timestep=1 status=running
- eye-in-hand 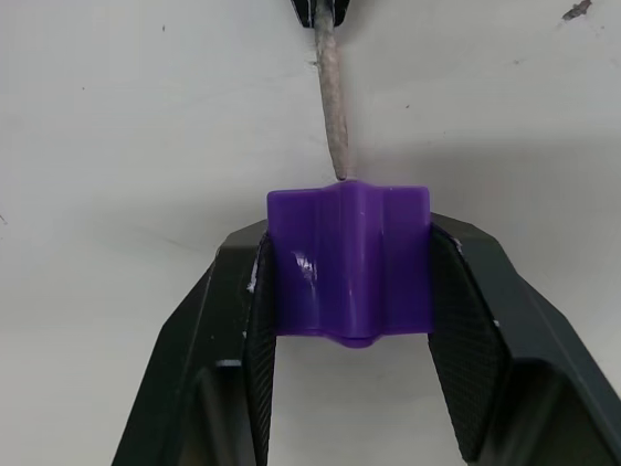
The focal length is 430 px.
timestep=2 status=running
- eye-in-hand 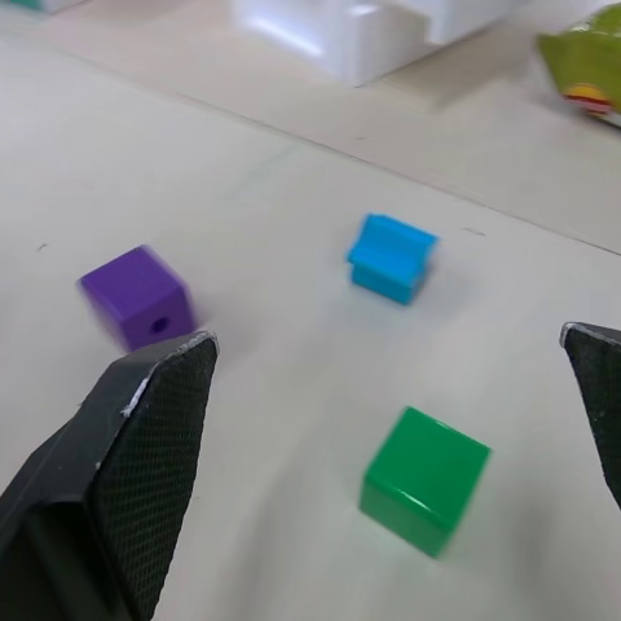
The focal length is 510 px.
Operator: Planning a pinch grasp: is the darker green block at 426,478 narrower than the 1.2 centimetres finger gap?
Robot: No.
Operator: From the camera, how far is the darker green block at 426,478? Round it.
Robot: Looking through the camera, the darker green block at 426,478 is about 14 centimetres away.
